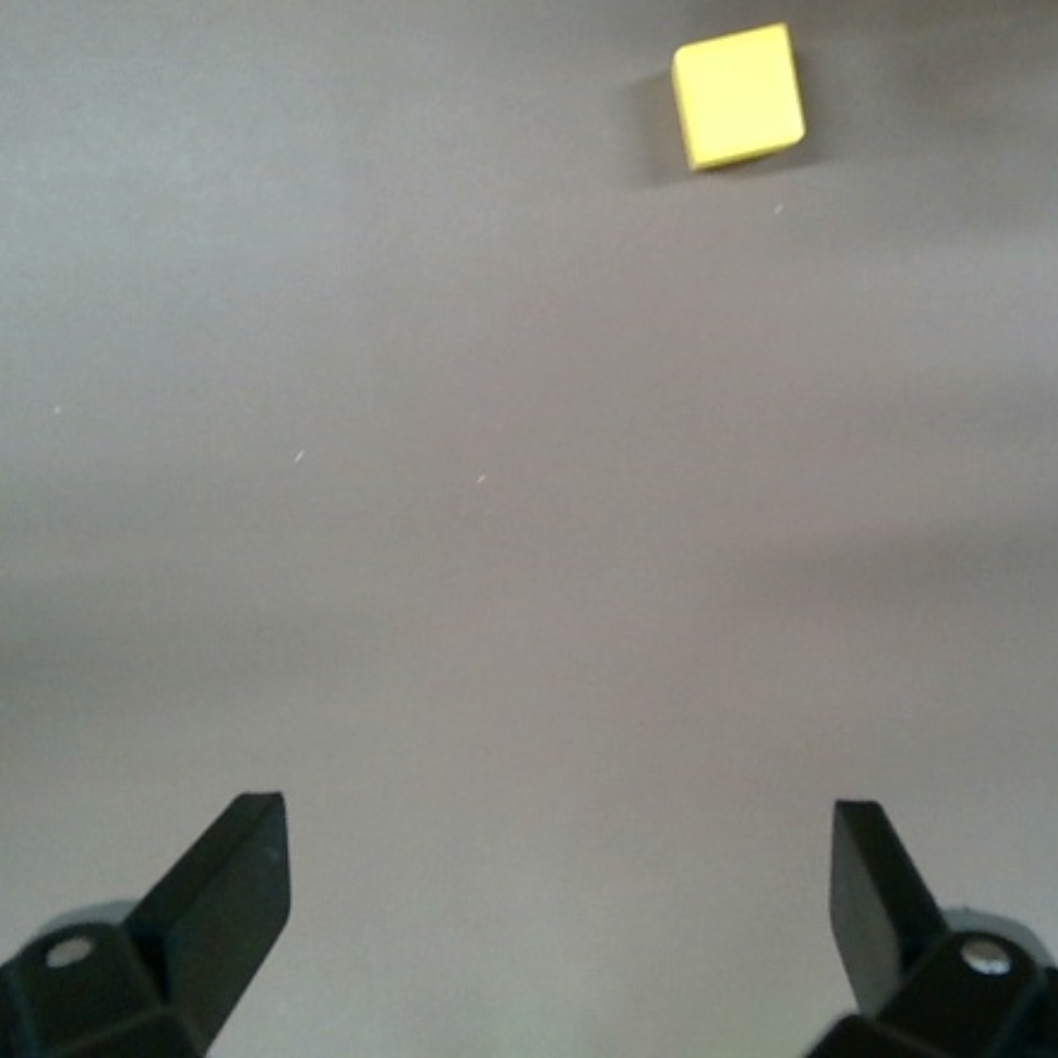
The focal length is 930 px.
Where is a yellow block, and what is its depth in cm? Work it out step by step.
Location: (732, 80)
Edge pixels: (726, 36), (750, 156)
Apparent span = sqrt((750 - 726)^2 + (156 - 36)^2) = 122 px
Physical span: about 5.1 cm
Depth = focal length * physical span / apparent span = 930 * 5.1 / 122 = 38.9 cm
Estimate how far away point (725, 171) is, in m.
0.467
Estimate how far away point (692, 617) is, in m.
0.526
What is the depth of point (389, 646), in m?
0.530
